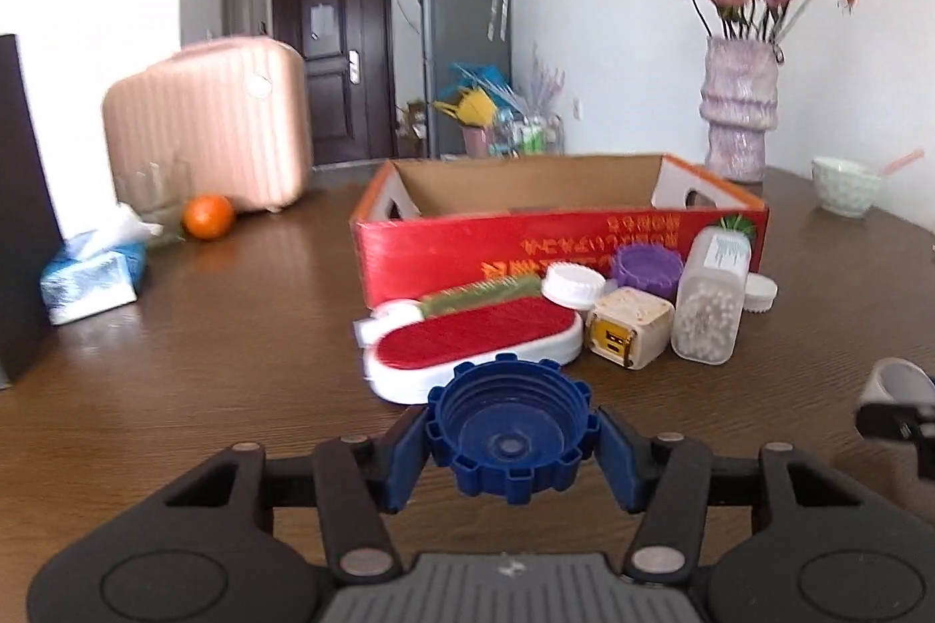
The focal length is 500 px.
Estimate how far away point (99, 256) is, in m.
0.353
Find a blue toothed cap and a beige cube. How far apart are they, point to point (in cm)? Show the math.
Blue toothed cap: at (510, 425), depth ≈ 14.2 cm
Beige cube: at (628, 329), depth ≈ 28.7 cm
Difference in the image plane ≈ 6.9 cm
Depth difference = 28.7 − 14.2 = 14.5 cm
Total distance = √(difference in the image plane² + depth difference²) = √(6.9² + 14.5²) = 16.1 cm
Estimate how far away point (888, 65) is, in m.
0.573
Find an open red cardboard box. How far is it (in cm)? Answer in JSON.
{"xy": [557, 248], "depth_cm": 36.0}
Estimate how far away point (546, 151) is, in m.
2.211
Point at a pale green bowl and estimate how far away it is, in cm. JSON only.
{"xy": [845, 185], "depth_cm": 57.8}
